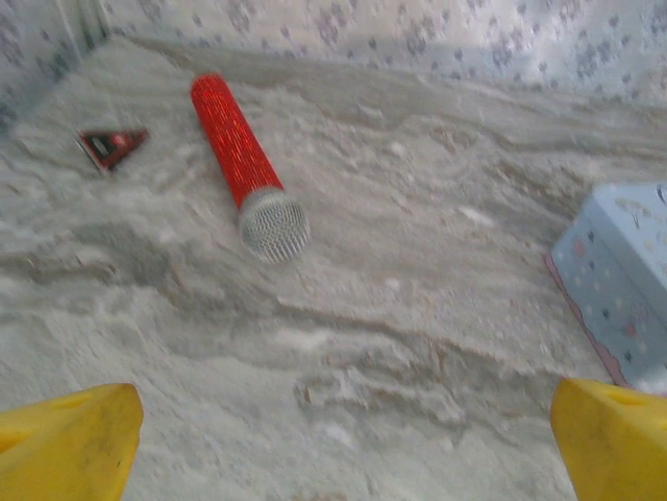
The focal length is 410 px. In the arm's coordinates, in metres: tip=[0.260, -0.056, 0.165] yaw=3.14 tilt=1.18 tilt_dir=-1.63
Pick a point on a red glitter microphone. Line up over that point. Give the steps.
Red glitter microphone: pixel (274, 229)
Where the gripper would land: below the picture
Gap right in the picture ≈ -0.034 m
Gap up in the picture ≈ 0.162 m
Picture right, in the arm's axes = (cos(yaw), sin(yaw)) = (cos(3.14), sin(3.14)) = (-1.000, 0.002)
Picture up, in the arm's axes = (-sin(yaw), cos(yaw)) = (-0.002, -1.000)
Move = gap right * picture right + gap up * picture up = -0.034 * (-1.000, 0.002) + 0.162 * (-0.002, -1.000) = (0.034, -0.162) m
New position = tip + move = (0.260, -0.056) + (0.034, -0.162) = (0.294, -0.218) m
Length of the move = sqrt(0.034^2 + (-0.162)^2) = 0.166 m
Lined up before moving (within 0.02 m)? 0.166 >= 0.02, so no
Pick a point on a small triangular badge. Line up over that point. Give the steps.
Small triangular badge: pixel (107, 146)
Where the gripper would land: below the picture
Gap right in the picture ≈ -0.196 m
Gap up in the picture ≈ 0.276 m
Picture right, in the arm's axes = (cos(yaw), sin(yaw)) = (cos(3.14), sin(3.14)) = (-1.000, 0.002)
Picture up, in the arm's axes = (-sin(yaw), cos(yaw)) = (-0.002, -1.000)
Move = gap right * picture right + gap up * picture up = -0.196 * (-1.000, 0.002) + 0.276 * (-0.002, -1.000) = (0.195, -0.276) m
New position = tip + move = (0.260, -0.056) + (0.195, -0.276) = (0.455, -0.332) m
Length of the move = sqrt(0.195^2 + (-0.276)^2) = 0.338 m
Lined up before moving (within 0.02 m)? 0.338 >= 0.02, so no
